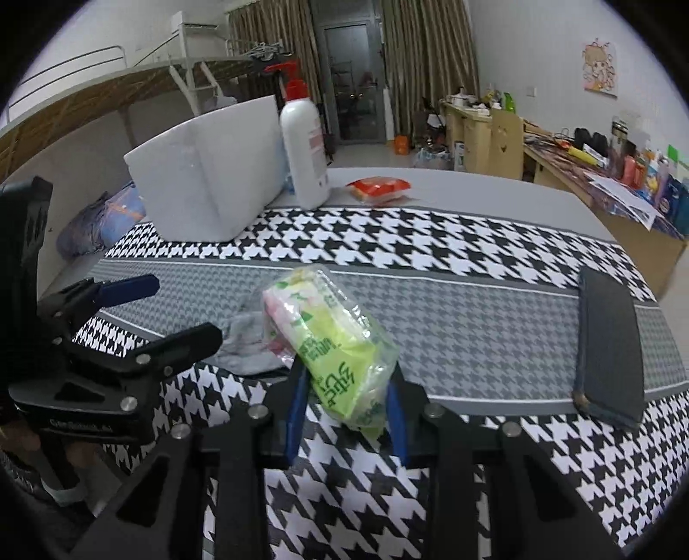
I want to know how far pixel 253,433 is from the camera.
A. 125 mm
B. 65 mm
B
How much distance separates the camera from pixel 336,464?
A. 121 mm
B. 58 mm
C. 251 mm
D. 523 mm
A
What's the depth to pixel 148,128?
A. 1730 mm
B. 2856 mm
A
Of the two, pixel 155,376 and pixel 529,241, which one is farther back?
A. pixel 155,376
B. pixel 529,241
B
Pixel 473,115 — depth?
A. 1965 mm
B. 1249 mm
C. 793 mm
D. 3093 mm
B
Work out how far pixel 234,121 is from the camera's viewpoint.
A. 432 mm
B. 1317 mm
C. 754 mm
D. 247 mm
D
How far apart, point to point, are pixel 253,433 and pixel 336,464?
A. 292 mm
B. 79 mm
C. 41 mm
D. 152 mm
B
How distant is pixel 529,241 from pixel 473,115?
A. 989 mm
B. 1597 mm
C. 2578 mm
B
